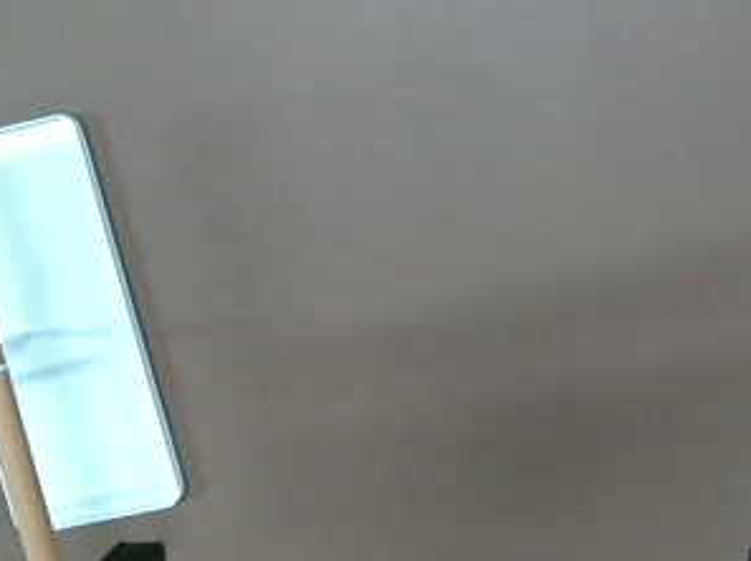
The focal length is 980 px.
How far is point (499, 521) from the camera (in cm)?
58.2
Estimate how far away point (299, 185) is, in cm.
55.9
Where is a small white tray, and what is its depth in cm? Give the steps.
Location: (24, 180)
Edge pixels: (9, 128), (121, 517)
Span in the image = sqrt((121 - 9)**2 + (517 - 128)**2) = 405 px
Physical span ~ 23.9 cm
Distance = focal length * physical span / span in the image = 980 * 23.9 / 405 = 57.8 cm
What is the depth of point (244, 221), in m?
0.56
